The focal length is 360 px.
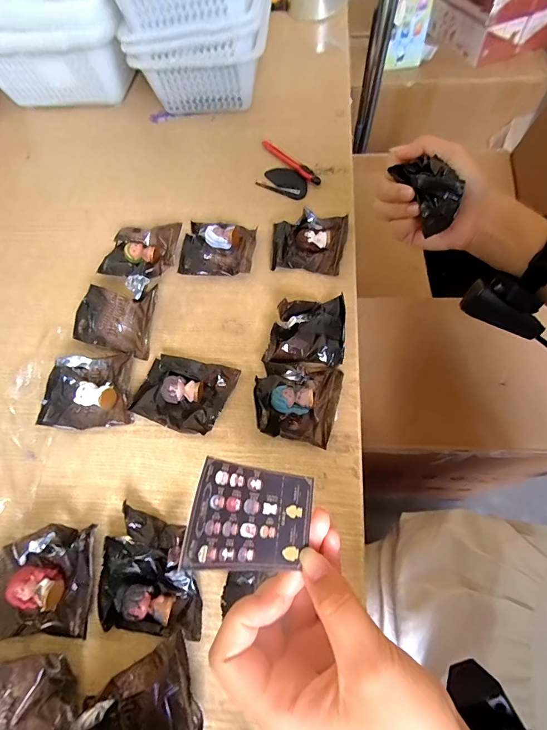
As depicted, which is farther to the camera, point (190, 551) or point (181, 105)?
point (181, 105)

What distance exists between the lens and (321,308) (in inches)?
15.46

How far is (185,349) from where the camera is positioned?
1.303 ft

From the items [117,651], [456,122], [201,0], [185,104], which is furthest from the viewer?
[456,122]

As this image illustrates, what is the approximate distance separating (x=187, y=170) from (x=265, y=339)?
0.319 m

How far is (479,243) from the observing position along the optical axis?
12.74 inches

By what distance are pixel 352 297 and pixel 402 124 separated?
972 millimetres

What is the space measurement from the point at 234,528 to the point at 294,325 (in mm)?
250

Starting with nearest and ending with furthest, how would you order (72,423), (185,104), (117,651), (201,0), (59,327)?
(117,651), (72,423), (59,327), (201,0), (185,104)

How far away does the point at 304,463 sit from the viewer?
1.115 ft

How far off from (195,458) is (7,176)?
21.72 inches

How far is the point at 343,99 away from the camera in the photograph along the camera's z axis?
57.8cm

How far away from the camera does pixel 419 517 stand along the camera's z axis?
46.1 cm

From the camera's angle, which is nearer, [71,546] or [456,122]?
[71,546]

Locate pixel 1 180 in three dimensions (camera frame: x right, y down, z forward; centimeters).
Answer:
(-41.6, -28.1, 55.6)

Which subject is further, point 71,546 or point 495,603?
point 495,603

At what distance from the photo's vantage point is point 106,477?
34.2cm

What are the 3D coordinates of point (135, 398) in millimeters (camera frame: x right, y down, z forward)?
(-139, 33, 365)

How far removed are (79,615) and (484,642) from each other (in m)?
0.359

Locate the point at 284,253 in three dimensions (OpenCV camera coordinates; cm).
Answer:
(1.4, -13.2, 43.1)

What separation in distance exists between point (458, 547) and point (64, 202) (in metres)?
0.680

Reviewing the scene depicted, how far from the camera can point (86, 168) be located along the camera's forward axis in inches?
21.66

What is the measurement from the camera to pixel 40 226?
19.59 inches
